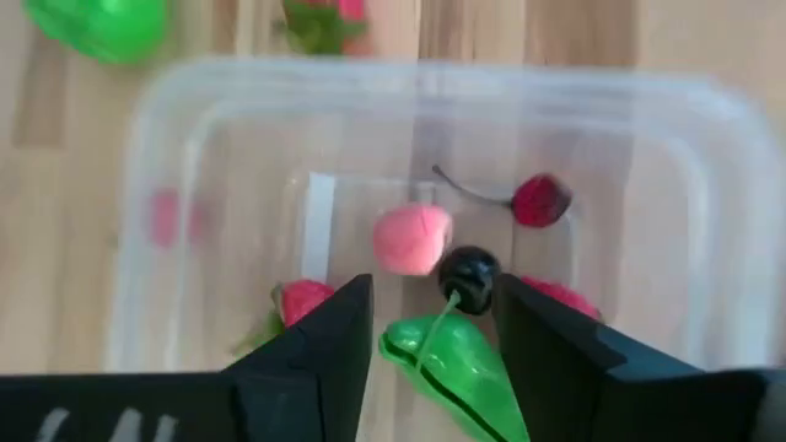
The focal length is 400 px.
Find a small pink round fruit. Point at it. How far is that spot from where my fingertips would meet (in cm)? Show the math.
Where the fingertips would meet: pixel (438, 289), depth: about 10.9 cm
Small pink round fruit: pixel (413, 228), depth: about 14.5 cm
Ahead = object depth - fingertip depth = 14.5 - 10.9 = 3.6 cm
Right of the fingertips: about -0.6 cm
Down from the fingertips: about -1.6 cm
Distance = sqrt(ahead^2 + right^2 + down^2) = sqrt(3.6^2 + (-0.6)^2 + (-1.6)^2) = 4.0 cm
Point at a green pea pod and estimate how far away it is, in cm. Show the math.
Location: (462, 379)
Opposite edges: (439, 403), (492, 348)
Apparent span = sqrt((492 - 439)^2 + (403 - 348)^2) = 76 px
Physical span: about 2.7 cm
Depth = focal length * physical span / apparent span = 400 * 2.7 / 76 = 14.2 cm
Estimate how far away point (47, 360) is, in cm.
20.4
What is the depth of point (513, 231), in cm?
16.4
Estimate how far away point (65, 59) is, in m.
0.202
